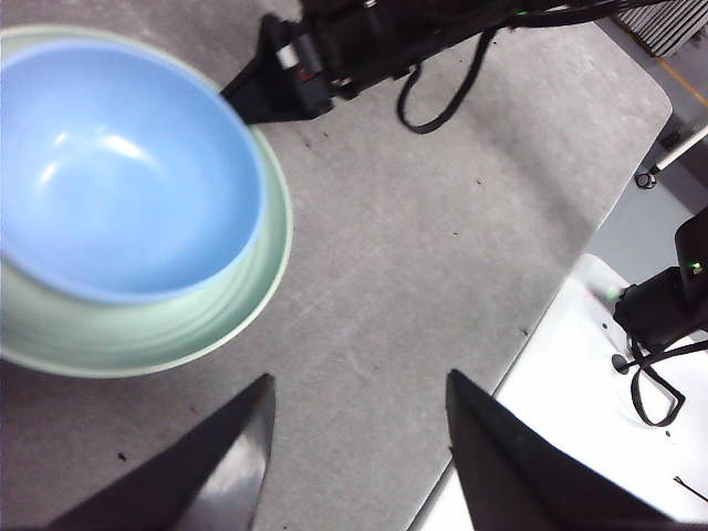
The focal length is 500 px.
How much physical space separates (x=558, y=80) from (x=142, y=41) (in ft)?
1.731

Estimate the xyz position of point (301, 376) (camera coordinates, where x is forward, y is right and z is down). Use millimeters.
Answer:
(336, -41, 74)

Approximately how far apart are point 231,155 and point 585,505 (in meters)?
0.278

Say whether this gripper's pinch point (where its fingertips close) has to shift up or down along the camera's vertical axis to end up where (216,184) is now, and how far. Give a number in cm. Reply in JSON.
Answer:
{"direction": "up", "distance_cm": 8.0}

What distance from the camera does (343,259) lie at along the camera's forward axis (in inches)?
15.59

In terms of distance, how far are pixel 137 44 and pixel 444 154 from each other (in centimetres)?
29.2

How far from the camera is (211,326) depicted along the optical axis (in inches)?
11.50

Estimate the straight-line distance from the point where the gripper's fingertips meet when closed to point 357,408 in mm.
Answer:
229

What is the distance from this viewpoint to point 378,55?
11.88 inches

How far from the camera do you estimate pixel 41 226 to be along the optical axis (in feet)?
0.875

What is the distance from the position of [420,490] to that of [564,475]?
28.3 centimetres

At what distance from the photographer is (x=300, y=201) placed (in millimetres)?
404

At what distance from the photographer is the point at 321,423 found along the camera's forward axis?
1.073ft

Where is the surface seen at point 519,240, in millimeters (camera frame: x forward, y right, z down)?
(494, 154, -25)

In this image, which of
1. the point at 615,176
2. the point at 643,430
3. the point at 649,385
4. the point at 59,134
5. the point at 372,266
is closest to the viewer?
the point at 59,134

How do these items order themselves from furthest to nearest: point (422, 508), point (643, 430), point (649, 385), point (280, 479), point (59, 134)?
1. point (649, 385)
2. point (643, 430)
3. point (422, 508)
4. point (280, 479)
5. point (59, 134)

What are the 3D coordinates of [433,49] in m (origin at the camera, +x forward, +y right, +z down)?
(0.308, 0.043, -0.133)

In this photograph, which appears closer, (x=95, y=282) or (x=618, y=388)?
(x=95, y=282)

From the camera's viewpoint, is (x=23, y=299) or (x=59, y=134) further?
(x=59, y=134)

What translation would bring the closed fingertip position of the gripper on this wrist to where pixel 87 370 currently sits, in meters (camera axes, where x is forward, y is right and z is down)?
(0.120, -0.133, 0.020)

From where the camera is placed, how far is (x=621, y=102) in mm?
734

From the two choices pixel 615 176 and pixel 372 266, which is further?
pixel 615 176

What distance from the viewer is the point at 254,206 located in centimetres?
29.6

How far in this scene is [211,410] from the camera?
30.3 centimetres

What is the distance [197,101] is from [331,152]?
16.6 cm

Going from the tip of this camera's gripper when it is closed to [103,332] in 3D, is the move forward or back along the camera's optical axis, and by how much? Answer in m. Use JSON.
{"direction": "forward", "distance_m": 0.139}
